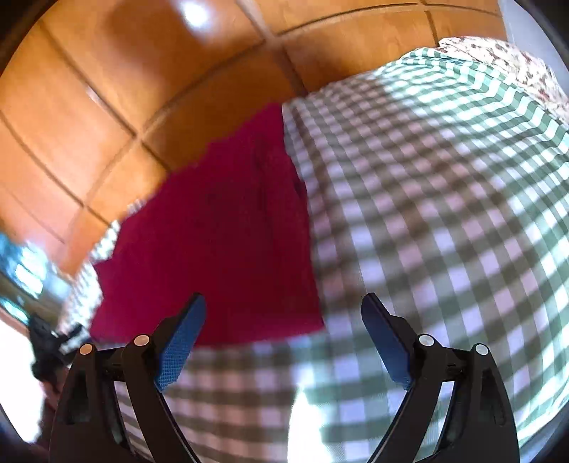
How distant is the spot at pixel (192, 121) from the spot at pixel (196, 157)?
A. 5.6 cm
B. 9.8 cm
B
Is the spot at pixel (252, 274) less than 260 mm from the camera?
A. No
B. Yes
B
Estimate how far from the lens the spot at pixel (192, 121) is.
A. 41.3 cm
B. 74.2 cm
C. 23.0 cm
A
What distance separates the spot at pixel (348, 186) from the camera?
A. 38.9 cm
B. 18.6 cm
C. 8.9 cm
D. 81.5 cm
B
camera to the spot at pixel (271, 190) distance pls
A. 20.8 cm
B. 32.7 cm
A
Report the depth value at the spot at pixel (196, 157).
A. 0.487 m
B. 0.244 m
A
